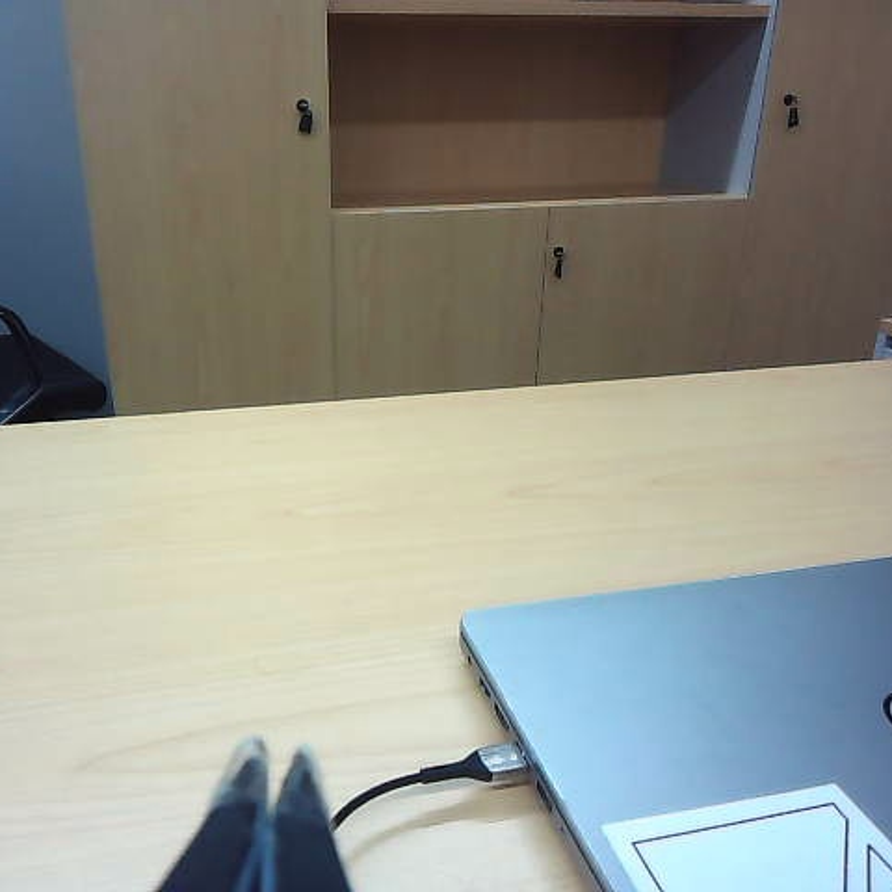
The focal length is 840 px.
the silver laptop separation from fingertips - 301 mm
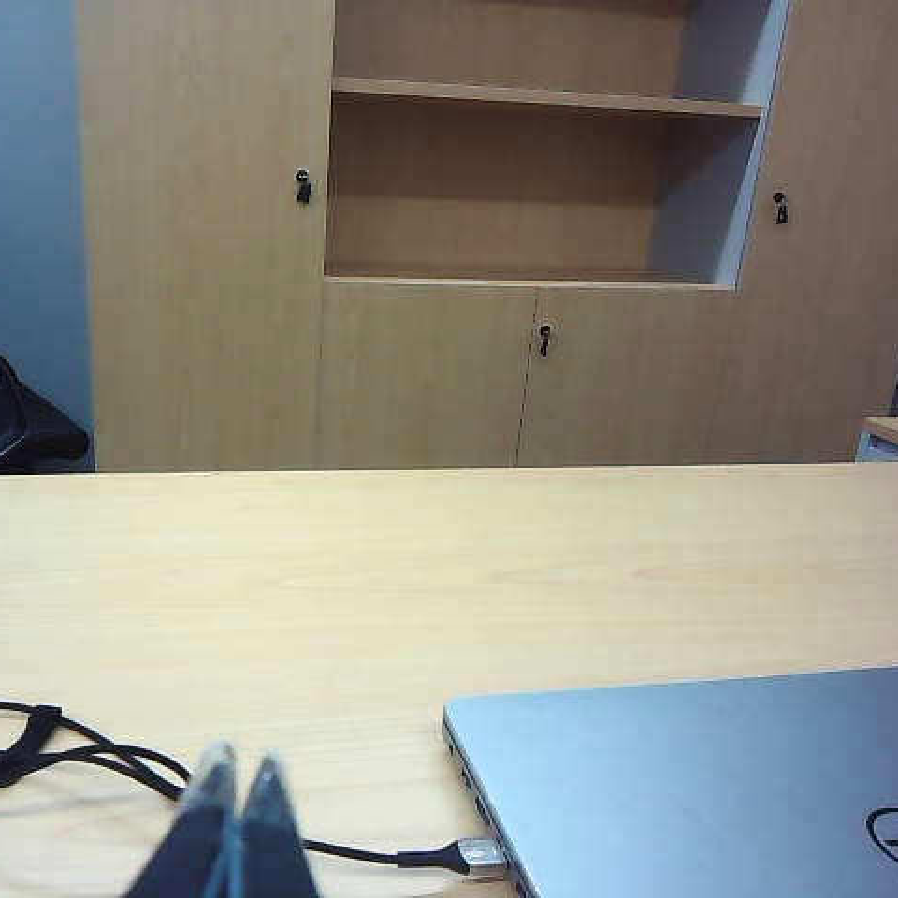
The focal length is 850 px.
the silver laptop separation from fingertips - 335 mm
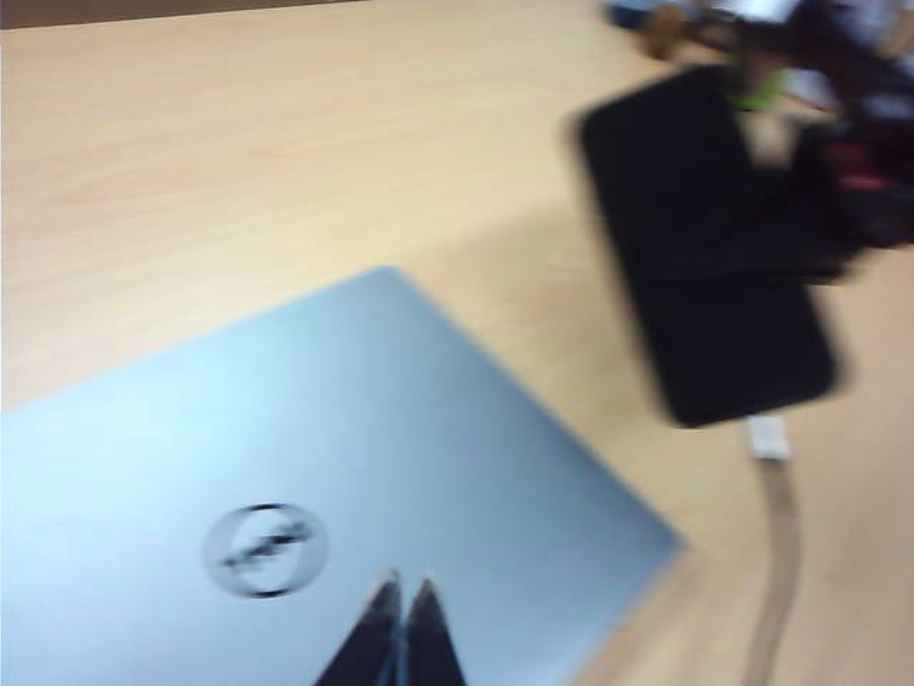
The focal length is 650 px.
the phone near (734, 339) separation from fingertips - 218 mm
